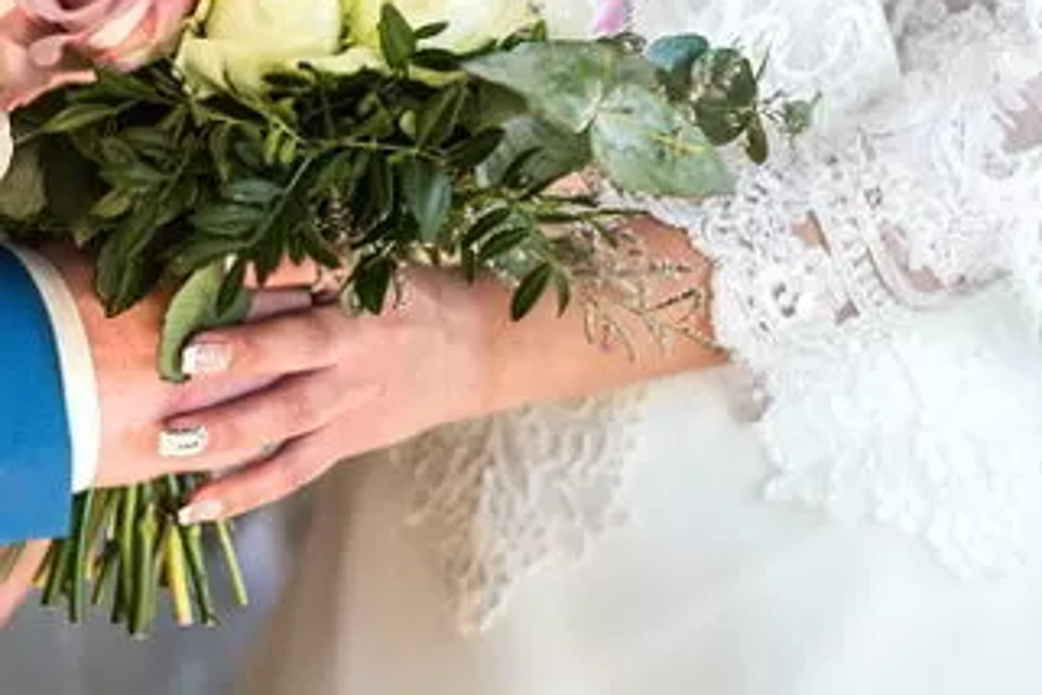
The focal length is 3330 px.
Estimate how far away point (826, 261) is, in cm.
121.2
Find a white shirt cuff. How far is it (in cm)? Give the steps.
Location: (69, 365)
Edges: (37, 258), (89, 488)
Size in the image = sqrt((89 - 37)^2 + (488 - 258)^2) = 236 px
Actual size ≈ 7.8 cm
Distance = focal length * actual size / size in the image = 3330 * 7.8 / 236 = 110.1 cm
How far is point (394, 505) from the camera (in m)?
1.357
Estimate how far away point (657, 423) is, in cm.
128.4
